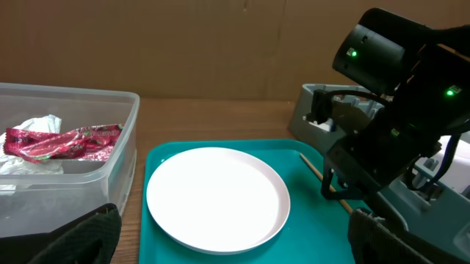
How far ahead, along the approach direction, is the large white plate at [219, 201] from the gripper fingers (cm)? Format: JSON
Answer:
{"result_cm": 17.7}
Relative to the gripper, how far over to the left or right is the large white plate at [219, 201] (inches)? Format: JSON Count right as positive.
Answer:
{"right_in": -0.8}
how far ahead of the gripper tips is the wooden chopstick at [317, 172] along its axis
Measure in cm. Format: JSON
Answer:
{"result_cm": 26.7}
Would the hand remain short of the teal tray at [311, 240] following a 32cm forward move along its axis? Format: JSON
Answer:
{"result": false}
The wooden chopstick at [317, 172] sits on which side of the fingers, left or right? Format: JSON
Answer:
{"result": "right"}
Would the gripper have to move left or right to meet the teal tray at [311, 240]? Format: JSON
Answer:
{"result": "right"}
